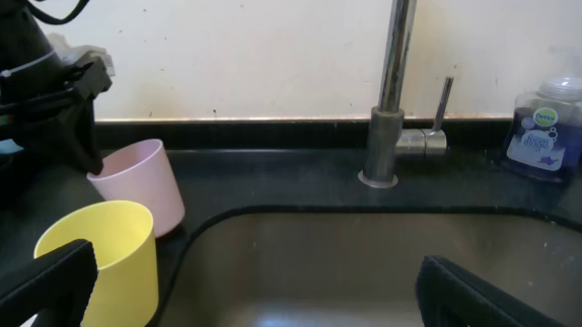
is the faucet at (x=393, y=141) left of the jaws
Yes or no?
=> No
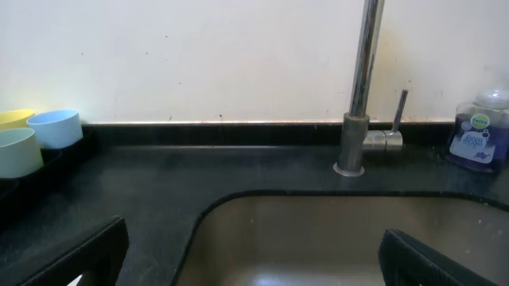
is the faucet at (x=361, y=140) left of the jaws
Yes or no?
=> No
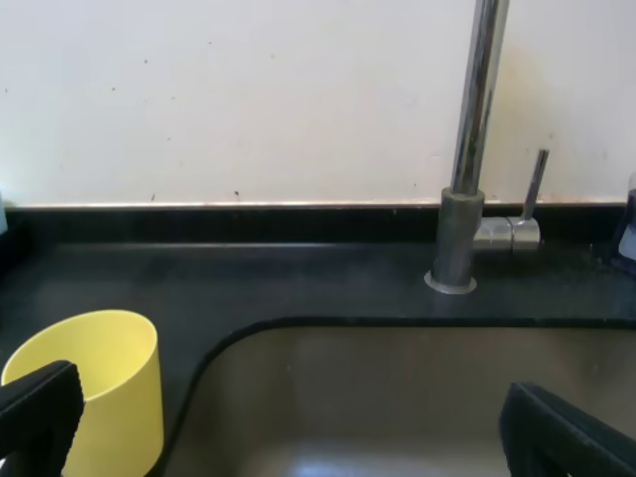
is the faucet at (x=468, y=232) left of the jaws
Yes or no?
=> No
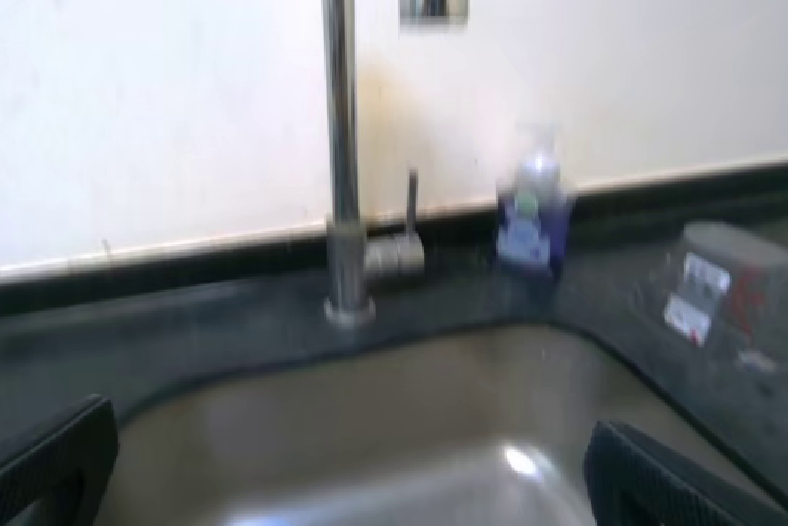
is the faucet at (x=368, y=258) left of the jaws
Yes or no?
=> No
